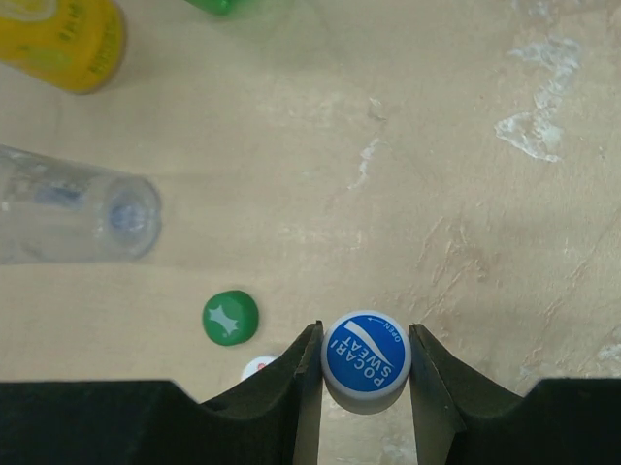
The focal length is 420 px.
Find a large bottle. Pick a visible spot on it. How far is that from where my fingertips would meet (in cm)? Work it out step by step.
Where the fingertips would meet: at (367, 341), depth ≈ 14.6 cm
Large bottle: at (53, 210), depth ≈ 19.3 cm
Ahead = object depth − fingertip depth = 19.3 − 14.6 = 4.7 cm
Right of the fingertips ≈ -14.6 cm
Down from the fingertips ≈ -4.8 cm
Total distance = √(ahead² + right² + down²) = √(4.7² + (-14.6)² + (-4.8)²) = 16.1 cm
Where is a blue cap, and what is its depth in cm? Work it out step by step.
Position in the image: (365, 351)
Edge pixels: (352, 312), (379, 400)
Span in the image = √((379 − 352)² + (400 − 312)²) = 92 px
True span ≈ 2.6 cm
Depth = focal length × true span / span in the image = 420 × 2.6 / 92 = 11.9 cm
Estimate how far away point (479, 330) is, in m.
0.201
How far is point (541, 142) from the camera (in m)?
0.197
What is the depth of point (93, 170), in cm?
22.3
